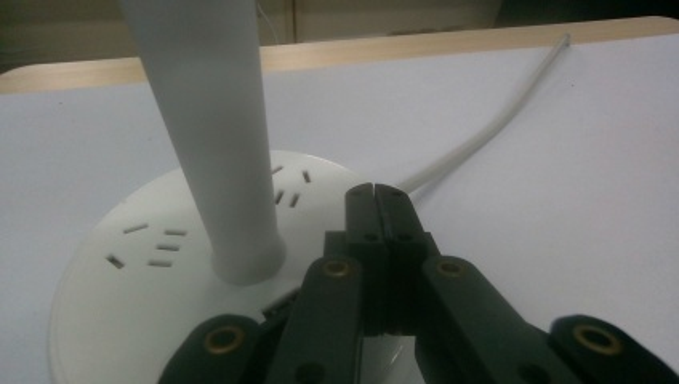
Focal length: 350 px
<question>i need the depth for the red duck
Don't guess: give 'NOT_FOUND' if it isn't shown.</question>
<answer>NOT_FOUND</answer>
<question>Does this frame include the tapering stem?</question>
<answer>Yes.</answer>
